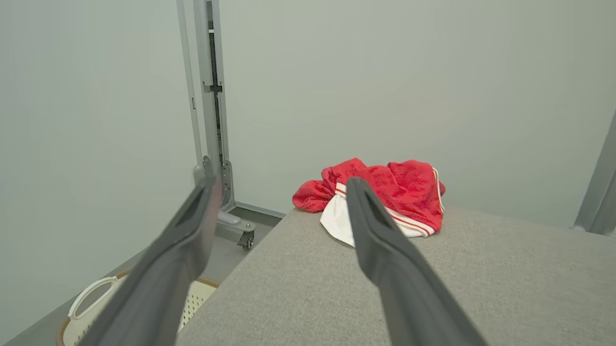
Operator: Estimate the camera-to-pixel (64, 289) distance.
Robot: approximately 0.633 m
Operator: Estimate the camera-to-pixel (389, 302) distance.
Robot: approximately 0.074 m
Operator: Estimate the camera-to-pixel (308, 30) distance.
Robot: approximately 0.815 m
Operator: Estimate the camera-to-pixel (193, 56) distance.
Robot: approximately 0.874 m
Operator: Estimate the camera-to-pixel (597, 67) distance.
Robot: approximately 0.641 m
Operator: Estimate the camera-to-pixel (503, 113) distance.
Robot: approximately 0.726 m
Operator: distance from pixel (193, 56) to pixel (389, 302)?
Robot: approximately 0.952 m
